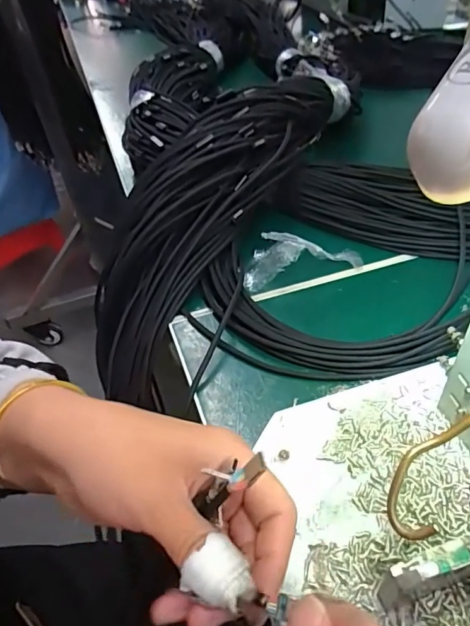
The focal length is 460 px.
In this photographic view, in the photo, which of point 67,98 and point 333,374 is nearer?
point 333,374

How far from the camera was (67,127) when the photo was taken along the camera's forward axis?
1.162m

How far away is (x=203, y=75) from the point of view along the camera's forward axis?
2.210 ft

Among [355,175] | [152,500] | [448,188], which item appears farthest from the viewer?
[355,175]

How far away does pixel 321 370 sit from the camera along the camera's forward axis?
320 mm

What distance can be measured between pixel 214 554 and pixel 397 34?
35.62 inches

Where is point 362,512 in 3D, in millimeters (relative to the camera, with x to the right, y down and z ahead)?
(71, 108, 233)

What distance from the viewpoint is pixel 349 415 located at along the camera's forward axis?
27.7cm

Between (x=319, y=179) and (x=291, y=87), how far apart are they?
102 mm

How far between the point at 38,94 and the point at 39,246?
63.7 cm

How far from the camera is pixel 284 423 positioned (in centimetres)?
27.9

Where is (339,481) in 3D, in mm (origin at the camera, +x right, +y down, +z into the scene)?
(61, 96, 247)

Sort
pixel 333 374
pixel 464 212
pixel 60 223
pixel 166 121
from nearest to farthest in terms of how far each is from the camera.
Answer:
1. pixel 333 374
2. pixel 464 212
3. pixel 166 121
4. pixel 60 223

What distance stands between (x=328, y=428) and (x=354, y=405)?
25 millimetres

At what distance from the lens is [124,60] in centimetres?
109.4

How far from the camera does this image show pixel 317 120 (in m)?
0.479

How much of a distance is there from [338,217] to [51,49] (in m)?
0.915

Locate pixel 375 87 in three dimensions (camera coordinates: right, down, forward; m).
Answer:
(0.241, -0.369, 0.747)

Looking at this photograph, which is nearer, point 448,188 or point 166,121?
point 448,188

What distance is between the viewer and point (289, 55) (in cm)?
73.7

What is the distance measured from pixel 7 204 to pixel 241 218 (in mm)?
1369

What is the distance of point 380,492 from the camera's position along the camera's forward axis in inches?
9.41

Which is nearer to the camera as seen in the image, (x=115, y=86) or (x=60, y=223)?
(x=115, y=86)
